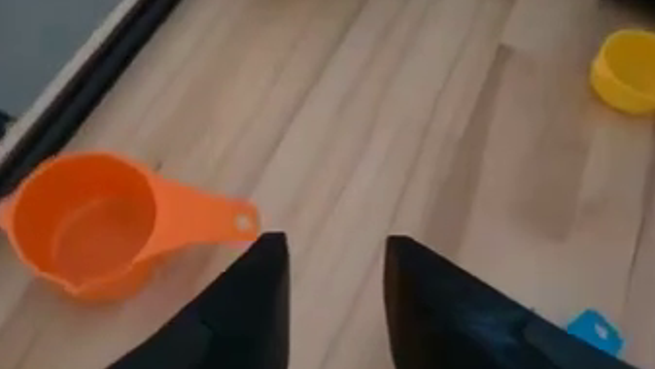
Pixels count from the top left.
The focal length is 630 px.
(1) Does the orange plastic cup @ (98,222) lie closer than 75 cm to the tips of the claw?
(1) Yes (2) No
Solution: 1
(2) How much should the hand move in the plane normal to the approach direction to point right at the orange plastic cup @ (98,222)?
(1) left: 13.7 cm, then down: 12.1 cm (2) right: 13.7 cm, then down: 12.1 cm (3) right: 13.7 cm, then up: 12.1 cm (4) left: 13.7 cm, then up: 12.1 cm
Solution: 1
